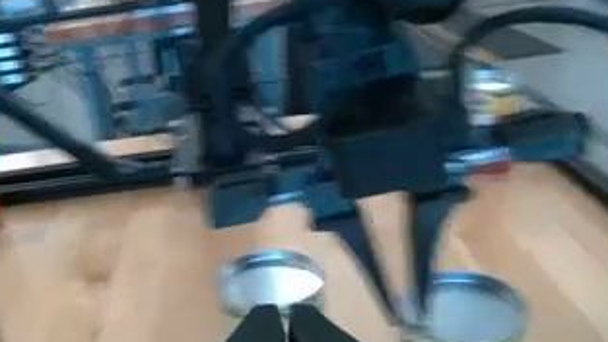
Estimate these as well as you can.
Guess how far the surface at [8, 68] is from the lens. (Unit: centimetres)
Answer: The surface at [8, 68] sits about 202.6 cm away.
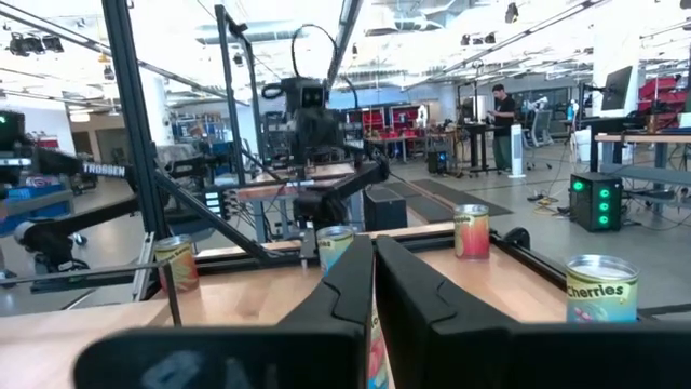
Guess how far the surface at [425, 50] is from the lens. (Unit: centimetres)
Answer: The surface at [425, 50] sits about 506.2 cm away.
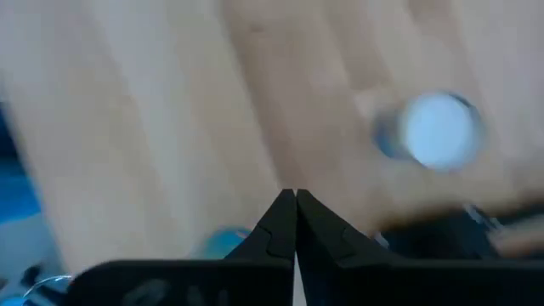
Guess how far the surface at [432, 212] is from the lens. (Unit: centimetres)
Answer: The surface at [432, 212] sits about 34.3 cm away.
